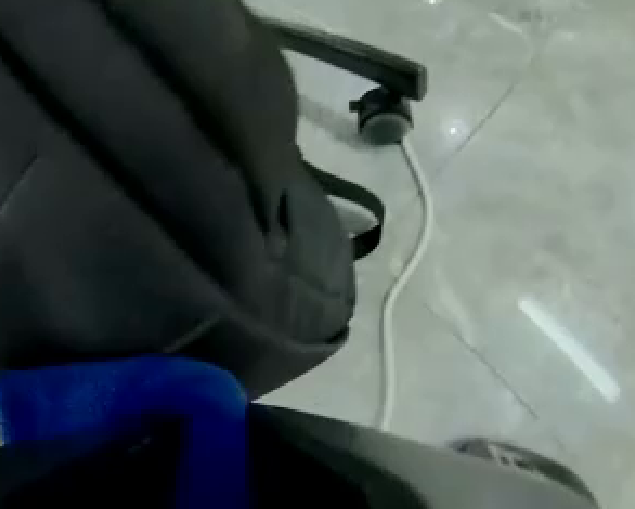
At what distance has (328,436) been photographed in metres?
0.082

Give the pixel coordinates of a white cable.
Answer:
(428, 215)

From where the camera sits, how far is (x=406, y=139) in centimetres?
37.6

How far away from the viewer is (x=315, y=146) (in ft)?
1.309

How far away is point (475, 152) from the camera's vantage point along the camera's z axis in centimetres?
35.8

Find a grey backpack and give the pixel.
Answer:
(35, 105)

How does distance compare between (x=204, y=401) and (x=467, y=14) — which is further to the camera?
(x=467, y=14)

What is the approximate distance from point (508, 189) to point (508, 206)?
2.0cm

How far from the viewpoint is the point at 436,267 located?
328 millimetres

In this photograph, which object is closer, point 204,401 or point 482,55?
point 204,401

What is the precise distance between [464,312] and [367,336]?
9.4cm

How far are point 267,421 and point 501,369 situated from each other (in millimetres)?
273

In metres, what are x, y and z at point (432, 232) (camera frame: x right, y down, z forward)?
(0.116, -0.021, 0.340)

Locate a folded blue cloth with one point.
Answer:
[211, 501]

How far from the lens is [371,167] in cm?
37.5

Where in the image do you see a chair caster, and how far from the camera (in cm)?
(384, 118), 33.3 cm

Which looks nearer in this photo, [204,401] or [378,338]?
[204,401]

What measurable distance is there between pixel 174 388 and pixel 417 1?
62.6 cm

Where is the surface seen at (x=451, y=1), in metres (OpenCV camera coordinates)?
(0.238, -0.391, 0.453)

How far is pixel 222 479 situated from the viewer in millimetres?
83

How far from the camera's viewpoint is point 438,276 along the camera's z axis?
325 mm
